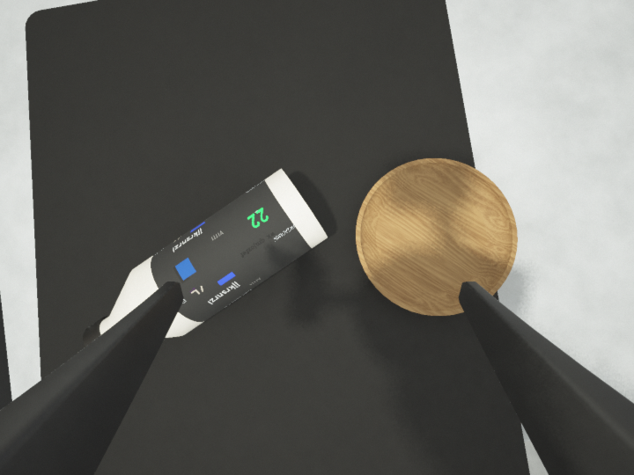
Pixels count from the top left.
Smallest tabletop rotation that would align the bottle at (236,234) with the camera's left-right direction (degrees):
34 deg
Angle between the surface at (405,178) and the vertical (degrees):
56 deg
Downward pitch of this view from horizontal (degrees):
84 deg
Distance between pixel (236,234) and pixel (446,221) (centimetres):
17 cm
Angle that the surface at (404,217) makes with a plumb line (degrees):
90 deg
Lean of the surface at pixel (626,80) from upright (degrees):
90 deg
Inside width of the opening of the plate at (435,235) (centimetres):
12 cm
